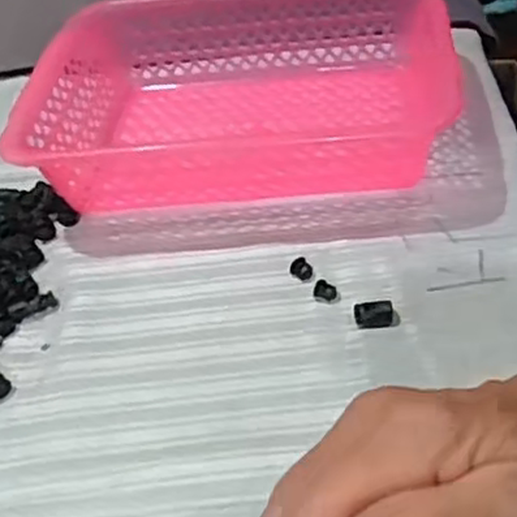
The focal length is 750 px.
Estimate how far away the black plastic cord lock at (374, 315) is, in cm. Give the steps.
Endpoints: (353, 315), (396, 315)
Real span ≈ 2.5 cm
Span in the image = 396 - 353 = 43 px
Depth = focal length · real span / span in the image = 750 · 2.5 / 43 = 43.6 cm
